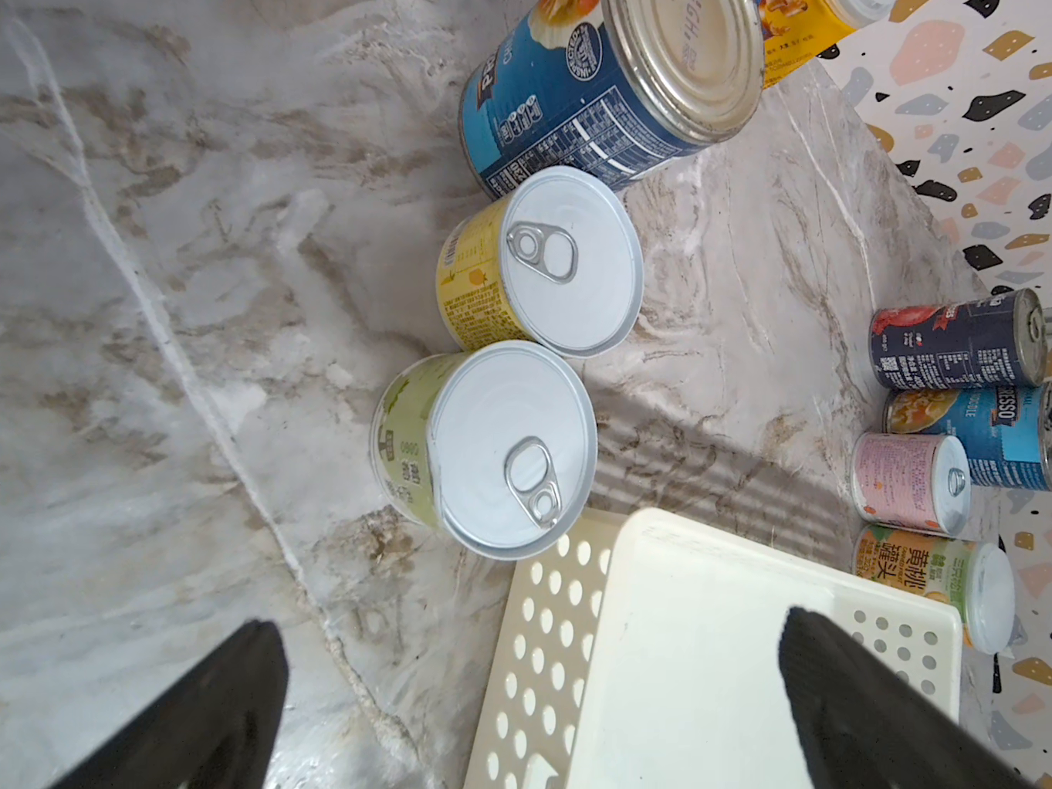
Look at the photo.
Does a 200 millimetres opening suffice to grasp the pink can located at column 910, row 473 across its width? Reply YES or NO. YES.
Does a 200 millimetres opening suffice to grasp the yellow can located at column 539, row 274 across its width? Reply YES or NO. YES.
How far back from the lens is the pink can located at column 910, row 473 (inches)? Approximately 16.3 inches.
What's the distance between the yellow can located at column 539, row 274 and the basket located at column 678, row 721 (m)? ~0.271 metres
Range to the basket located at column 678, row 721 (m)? 0.311 metres.
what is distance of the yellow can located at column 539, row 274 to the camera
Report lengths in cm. Looks like 20.5 centimetres.
